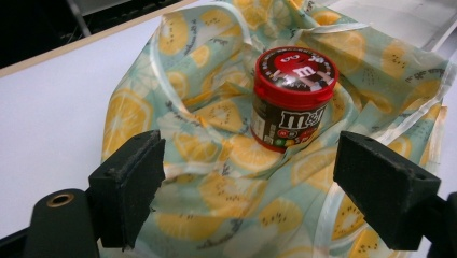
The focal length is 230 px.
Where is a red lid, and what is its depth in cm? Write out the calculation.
Position in the image: (291, 102)
Edge pixels: (256, 69), (333, 85)
Size in the image = √((333 - 256)² + (85 - 69)²) = 79 px
Physical size ≈ 5.9 cm
Depth = focal length × physical size / size in the image = 230 × 5.9 / 79 = 17.2 cm
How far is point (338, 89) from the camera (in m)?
0.226
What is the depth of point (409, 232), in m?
0.067
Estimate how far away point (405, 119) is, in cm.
16.1
